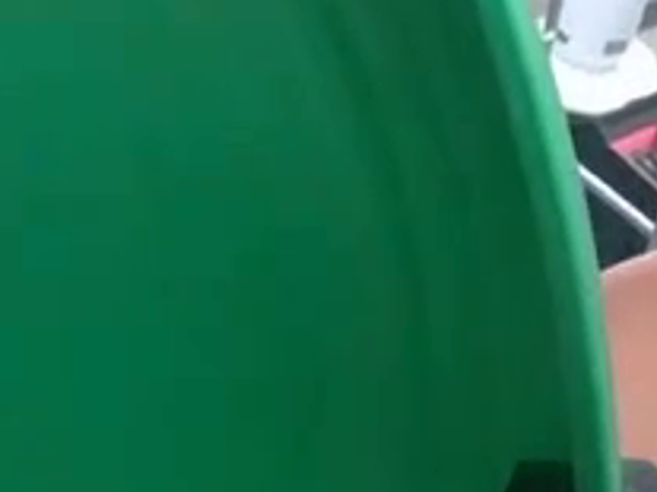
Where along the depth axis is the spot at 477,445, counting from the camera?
11.7 cm
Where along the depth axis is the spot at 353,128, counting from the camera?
11.7 cm
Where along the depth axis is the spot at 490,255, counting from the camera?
10.8 cm
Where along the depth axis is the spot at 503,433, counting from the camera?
11.3 cm
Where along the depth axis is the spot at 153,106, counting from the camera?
13.1 cm
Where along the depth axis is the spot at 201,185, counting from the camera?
13.2 cm
